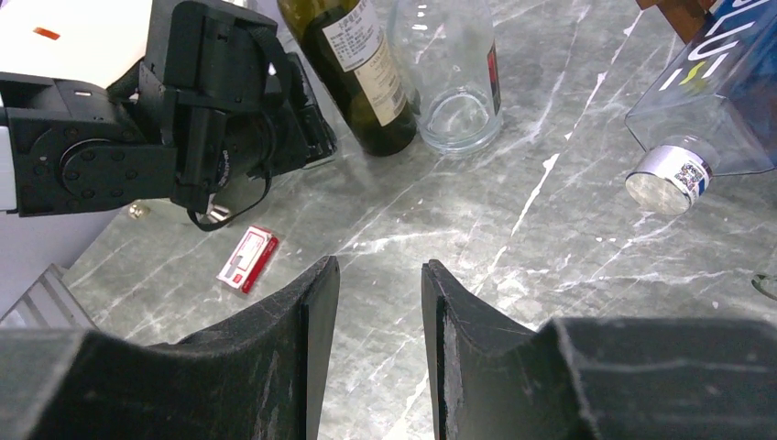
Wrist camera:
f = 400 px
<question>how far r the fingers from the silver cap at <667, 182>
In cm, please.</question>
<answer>15.8 cm, roughly.</answer>
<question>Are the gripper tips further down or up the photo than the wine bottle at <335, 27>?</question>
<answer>The gripper tips are further down in the photo.</answer>
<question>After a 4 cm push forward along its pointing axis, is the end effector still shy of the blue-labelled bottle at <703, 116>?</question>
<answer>yes</answer>
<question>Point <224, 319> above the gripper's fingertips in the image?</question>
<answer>No.</answer>
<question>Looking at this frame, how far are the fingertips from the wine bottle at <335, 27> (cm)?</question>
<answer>Roughly 24.2 cm.</answer>
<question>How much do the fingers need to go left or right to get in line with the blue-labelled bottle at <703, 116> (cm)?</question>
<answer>It comes to 16.1 cm right.</answer>
